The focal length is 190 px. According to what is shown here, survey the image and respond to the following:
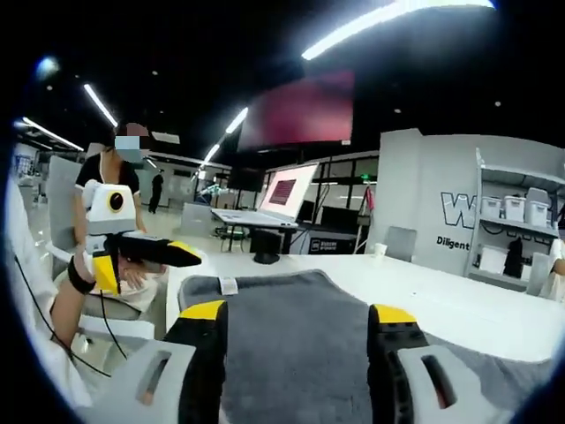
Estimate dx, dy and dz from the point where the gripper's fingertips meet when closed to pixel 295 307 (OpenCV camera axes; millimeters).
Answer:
(-7, 98, 174)

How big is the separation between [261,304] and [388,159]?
2.980 meters

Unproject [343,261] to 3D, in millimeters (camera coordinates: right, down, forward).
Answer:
(220, 179, 772)

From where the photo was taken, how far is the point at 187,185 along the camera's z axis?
17.227 feet

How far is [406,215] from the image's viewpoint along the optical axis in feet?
7.483

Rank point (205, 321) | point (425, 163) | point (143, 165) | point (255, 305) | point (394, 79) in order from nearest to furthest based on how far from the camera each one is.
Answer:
point (205, 321)
point (255, 305)
point (394, 79)
point (425, 163)
point (143, 165)

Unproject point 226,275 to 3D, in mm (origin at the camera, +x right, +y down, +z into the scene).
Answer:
(-155, 128, 403)

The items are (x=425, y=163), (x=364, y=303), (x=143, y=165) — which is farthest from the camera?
(x=143, y=165)

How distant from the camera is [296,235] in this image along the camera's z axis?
249.8 centimetres

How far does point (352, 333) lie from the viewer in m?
0.236

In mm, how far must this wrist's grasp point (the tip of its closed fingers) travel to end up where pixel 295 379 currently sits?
104

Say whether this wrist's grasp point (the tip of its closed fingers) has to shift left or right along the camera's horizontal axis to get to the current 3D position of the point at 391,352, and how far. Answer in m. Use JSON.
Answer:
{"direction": "right", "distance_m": 0.030}

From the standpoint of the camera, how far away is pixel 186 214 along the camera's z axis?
3.581 m

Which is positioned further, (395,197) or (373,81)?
(395,197)

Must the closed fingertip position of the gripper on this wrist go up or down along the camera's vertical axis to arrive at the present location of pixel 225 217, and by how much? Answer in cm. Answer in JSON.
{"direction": "up", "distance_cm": 6.4}

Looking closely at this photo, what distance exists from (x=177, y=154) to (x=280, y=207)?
19.637 ft

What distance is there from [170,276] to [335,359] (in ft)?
1.108

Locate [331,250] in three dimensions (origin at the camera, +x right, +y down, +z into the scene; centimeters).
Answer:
(55.5, 43.2, 261.9)

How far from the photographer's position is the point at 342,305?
1.102 feet

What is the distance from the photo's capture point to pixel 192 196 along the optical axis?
208.98 inches

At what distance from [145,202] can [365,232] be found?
6336 mm

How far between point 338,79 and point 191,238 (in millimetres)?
3678

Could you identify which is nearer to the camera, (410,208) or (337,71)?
(337,71)

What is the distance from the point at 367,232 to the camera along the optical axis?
276.8 centimetres

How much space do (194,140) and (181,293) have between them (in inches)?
212.48

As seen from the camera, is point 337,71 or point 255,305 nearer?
point 255,305

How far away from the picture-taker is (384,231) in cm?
251.7
